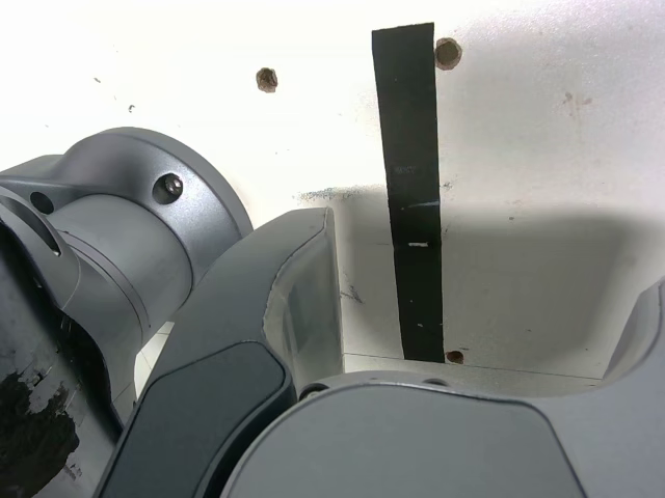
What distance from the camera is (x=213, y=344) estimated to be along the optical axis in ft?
0.246

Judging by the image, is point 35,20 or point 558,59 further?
point 35,20

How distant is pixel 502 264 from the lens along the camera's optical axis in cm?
16.3

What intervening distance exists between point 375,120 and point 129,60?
10.1 centimetres

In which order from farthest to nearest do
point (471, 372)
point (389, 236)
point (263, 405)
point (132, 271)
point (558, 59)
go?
point (471, 372) → point (389, 236) → point (132, 271) → point (558, 59) → point (263, 405)

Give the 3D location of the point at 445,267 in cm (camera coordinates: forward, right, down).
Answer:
(17.1, 4.9, 0.7)

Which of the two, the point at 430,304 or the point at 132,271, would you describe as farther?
the point at 430,304

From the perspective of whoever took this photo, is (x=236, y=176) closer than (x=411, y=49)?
No

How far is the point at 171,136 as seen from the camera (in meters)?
0.173

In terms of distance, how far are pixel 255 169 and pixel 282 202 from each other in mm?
18

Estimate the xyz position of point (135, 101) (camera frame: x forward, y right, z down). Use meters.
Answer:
(0.169, -0.081, -0.062)

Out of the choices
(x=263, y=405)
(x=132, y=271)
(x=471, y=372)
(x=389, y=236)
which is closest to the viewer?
(x=263, y=405)

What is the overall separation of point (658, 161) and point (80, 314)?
7.52 inches

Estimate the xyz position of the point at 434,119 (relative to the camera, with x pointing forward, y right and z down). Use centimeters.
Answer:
(14.1, 3.7, -4.5)

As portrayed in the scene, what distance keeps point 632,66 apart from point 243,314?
13.1cm

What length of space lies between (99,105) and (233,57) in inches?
2.77

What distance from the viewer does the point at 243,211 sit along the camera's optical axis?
7.16 inches

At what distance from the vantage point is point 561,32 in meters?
0.118

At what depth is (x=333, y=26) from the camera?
13.4cm

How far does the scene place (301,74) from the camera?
14.5 cm

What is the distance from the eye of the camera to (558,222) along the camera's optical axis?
5.83 inches

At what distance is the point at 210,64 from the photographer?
0.152m

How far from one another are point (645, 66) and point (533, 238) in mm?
63
